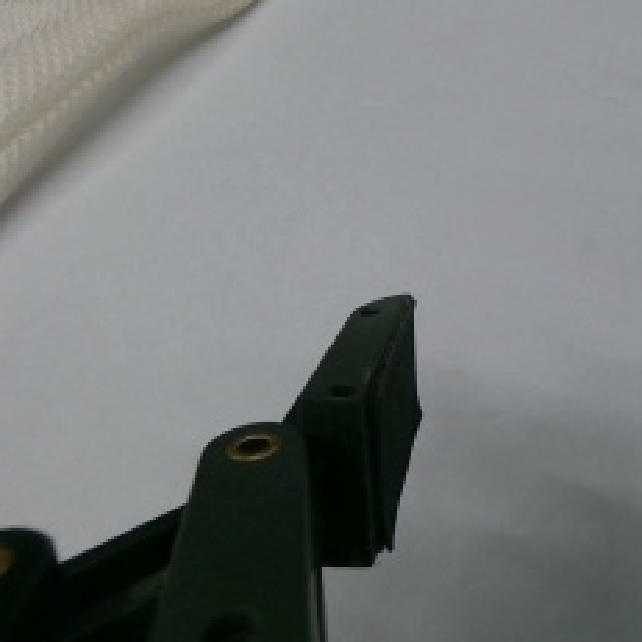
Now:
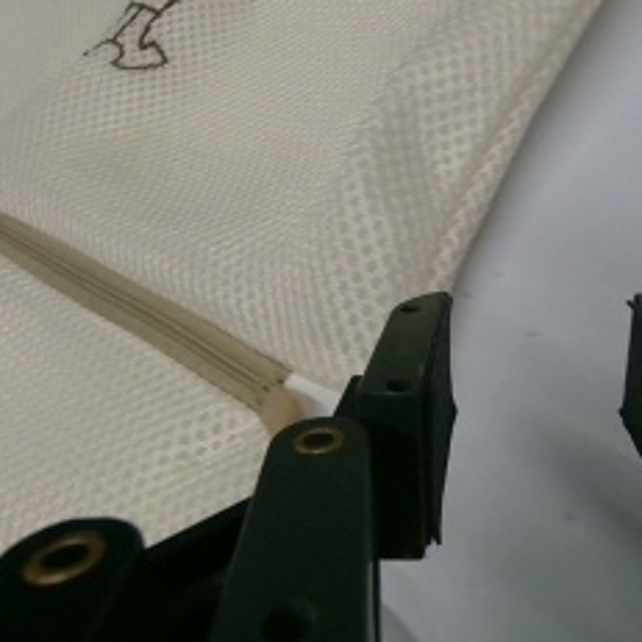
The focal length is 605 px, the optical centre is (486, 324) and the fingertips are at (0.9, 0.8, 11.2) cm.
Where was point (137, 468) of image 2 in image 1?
out of view
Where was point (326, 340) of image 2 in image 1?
out of view
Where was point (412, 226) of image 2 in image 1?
out of view
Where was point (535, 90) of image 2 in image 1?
[38, 127]
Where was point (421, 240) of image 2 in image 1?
out of view
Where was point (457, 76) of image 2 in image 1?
out of view
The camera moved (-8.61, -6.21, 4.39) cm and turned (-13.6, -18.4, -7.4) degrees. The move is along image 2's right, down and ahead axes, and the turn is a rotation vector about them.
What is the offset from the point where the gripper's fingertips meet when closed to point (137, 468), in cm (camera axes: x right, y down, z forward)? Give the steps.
In image 1: out of view, so can't triangulate
Depth ≈ 15.1 cm
Right of the camera = (x − centre x) × depth / focal length = (137 − 486) × 15.1 / 605 = -8.7 cm
Down from the camera = (y − centre y) × depth / focal length = (468 − 324) × 15.1 / 605 = 3.6 cm
From the fingertips = (right, down, depth) − fingertips = (-8.7, 3.6, 15.1) − (0.9, 0.8, 11.2) = (-9.6, 2.8, 3.9) cm
Would the fingertips close on that exact spot? no
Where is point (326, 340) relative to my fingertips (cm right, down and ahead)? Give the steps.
In image 1: out of view, so can't triangulate
Depth ≈ 14.8 cm
Right of the camera = (x − centre x) × depth / focal length = (326 − 486) × 14.8 / 605 = -3.9 cm
Down from the camera = (y − centre y) × depth / focal length = (340 − 324) × 14.8 / 605 = 0.4 cm
From the fingertips = (right, down, depth) − fingertips = (-3.9, 0.4, 14.8) − (0.9, 0.8, 11.2) = (-4.8, -0.4, 3.6) cm
Would the fingertips close on that exact spot? no
